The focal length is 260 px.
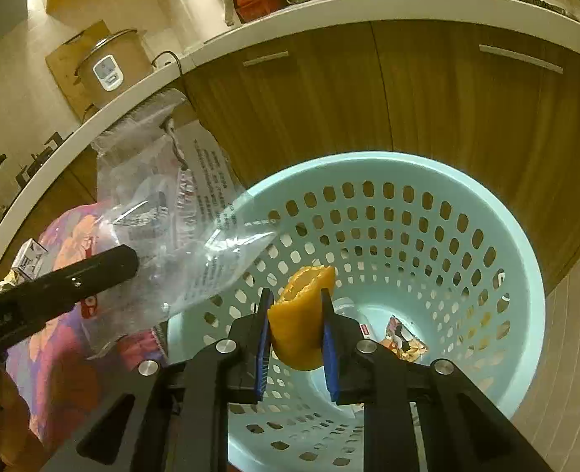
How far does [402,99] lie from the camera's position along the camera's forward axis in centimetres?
37.8

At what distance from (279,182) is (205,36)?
2.702 feet

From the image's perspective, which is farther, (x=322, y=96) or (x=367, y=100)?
(x=322, y=96)

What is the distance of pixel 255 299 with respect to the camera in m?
0.258

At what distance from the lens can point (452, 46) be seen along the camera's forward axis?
0.244 m

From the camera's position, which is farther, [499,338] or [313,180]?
[313,180]

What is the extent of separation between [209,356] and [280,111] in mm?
614

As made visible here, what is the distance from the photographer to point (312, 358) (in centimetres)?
10.2

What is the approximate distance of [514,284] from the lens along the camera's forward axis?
121 mm

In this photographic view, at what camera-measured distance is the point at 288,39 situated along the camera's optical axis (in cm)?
39.8

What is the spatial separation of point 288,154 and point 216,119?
248 millimetres

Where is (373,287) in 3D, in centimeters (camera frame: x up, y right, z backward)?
(-7.3, 11.9, -34.6)

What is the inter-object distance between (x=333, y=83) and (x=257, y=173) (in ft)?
1.618

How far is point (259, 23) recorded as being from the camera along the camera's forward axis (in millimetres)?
384

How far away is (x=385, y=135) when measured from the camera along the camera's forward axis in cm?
46.3

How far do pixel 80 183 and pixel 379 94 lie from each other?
2.276ft

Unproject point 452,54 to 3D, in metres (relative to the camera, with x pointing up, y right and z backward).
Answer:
(0.274, 0.242, -0.254)

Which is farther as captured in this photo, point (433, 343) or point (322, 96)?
point (322, 96)

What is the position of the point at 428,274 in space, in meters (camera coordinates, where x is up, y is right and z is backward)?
(-0.045, 0.160, -0.263)

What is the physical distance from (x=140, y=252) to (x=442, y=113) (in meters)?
0.467

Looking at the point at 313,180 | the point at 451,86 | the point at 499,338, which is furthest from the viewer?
the point at 451,86

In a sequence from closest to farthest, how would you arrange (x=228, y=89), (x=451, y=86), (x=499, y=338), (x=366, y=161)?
(x=499, y=338)
(x=366, y=161)
(x=451, y=86)
(x=228, y=89)

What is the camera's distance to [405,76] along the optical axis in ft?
1.110
